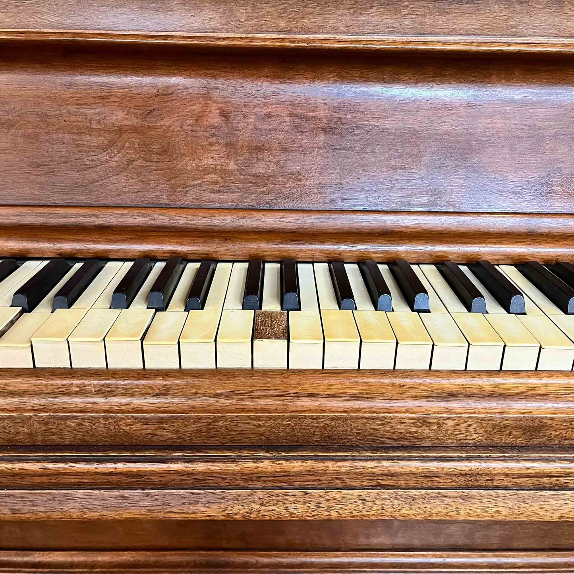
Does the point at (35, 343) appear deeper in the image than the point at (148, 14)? no
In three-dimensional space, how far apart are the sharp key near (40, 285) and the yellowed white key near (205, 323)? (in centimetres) 13.8 centimeters or so.
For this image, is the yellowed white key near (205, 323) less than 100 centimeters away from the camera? yes
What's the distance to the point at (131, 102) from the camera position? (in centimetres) Estimated at 66.4 centimeters.
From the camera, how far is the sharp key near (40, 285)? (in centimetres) Depth: 59.9 centimeters.
